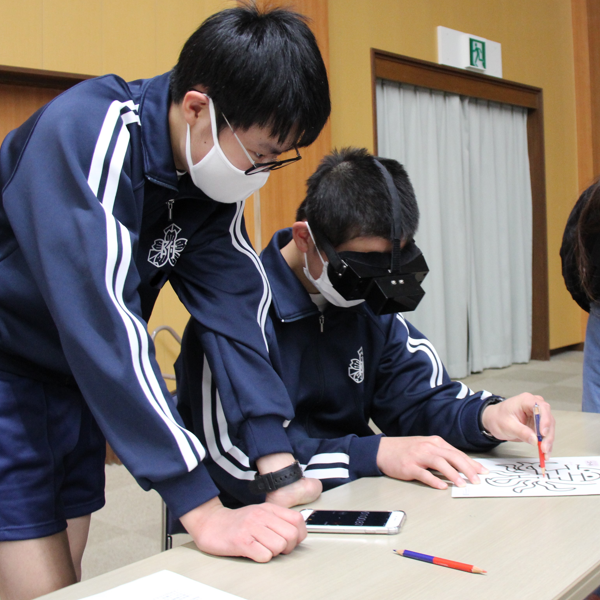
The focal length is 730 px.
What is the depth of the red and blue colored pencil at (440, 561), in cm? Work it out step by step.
Opposite edges: (395, 551), (486, 572)
True span across the view ≈ 10.7 cm
Span in pixels = √((486 − 395)² + (572 − 551)²) = 93 px
Depth = focal length × true span ÷ span in pixels = 730 × 10.7 ÷ 93 = 84.0 cm
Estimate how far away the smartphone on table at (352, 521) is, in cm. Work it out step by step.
Opposite edges: (305, 521), (403, 522)
True span across the view ≈ 12.8 cm
Span in pixels = √((403 − 305)² + (522 − 521)²) = 98 px
Depth = focal length × true span ÷ span in pixels = 730 × 12.8 ÷ 98 = 95.3 cm
